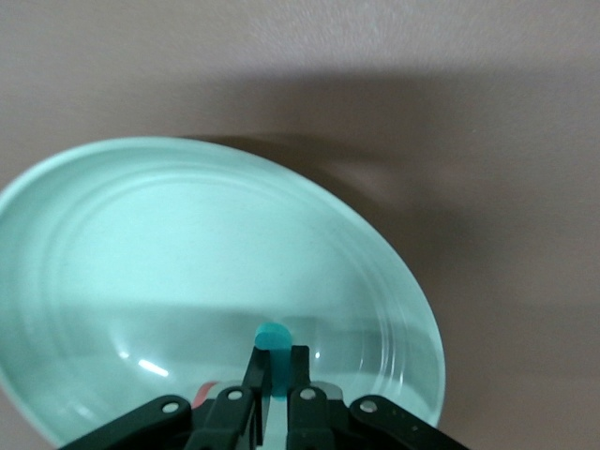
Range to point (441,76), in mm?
roughly 119 millimetres
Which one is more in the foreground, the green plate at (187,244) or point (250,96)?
point (250,96)
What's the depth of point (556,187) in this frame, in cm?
roughly 12.8 centimetres
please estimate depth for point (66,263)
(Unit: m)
roughly 0.158 metres
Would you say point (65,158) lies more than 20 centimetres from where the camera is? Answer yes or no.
no
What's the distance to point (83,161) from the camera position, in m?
roughly 0.121 metres
